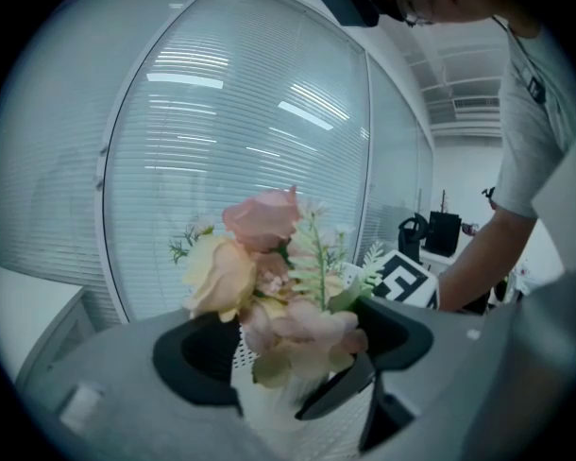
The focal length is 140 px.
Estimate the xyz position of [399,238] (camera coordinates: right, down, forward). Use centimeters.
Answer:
(60.4, 4.3, 64.8)

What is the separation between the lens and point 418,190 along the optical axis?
128.1 cm

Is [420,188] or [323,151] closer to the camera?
[323,151]

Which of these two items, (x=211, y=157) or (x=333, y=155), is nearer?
(x=211, y=157)

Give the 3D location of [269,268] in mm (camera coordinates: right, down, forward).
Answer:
(-10, 21, 75)

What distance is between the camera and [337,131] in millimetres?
591

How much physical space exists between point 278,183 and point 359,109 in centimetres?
71.5

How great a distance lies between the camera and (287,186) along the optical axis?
0.531 metres

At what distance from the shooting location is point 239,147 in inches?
16.26

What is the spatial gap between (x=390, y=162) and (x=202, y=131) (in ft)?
3.798

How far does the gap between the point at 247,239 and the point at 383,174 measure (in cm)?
109.4

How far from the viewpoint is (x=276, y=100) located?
0.428 meters

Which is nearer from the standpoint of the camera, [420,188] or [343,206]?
[343,206]

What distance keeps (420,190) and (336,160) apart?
1561 millimetres

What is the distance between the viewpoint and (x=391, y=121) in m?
0.803

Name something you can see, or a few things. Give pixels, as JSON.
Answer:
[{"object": "flowers", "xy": [261, 273]}]

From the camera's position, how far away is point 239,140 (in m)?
0.407

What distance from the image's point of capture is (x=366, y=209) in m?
0.786
